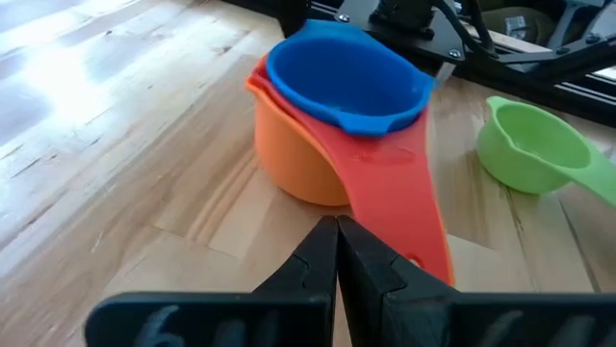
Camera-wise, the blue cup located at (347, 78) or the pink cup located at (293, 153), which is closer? the pink cup
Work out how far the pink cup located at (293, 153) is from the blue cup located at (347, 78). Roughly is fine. approx. 6cm
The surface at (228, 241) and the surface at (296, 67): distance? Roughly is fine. approx. 9cm
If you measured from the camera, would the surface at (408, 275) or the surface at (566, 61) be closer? the surface at (408, 275)
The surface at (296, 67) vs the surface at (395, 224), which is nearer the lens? the surface at (395, 224)
